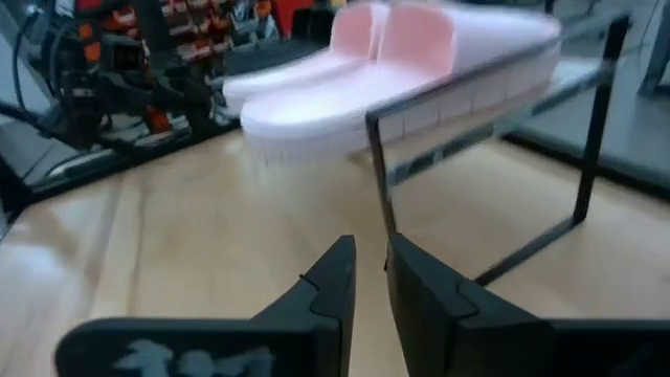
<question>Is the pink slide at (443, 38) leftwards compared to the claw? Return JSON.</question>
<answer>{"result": false}</answer>
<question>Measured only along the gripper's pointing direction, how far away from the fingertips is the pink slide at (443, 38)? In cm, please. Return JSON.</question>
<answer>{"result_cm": 14.7}</answer>
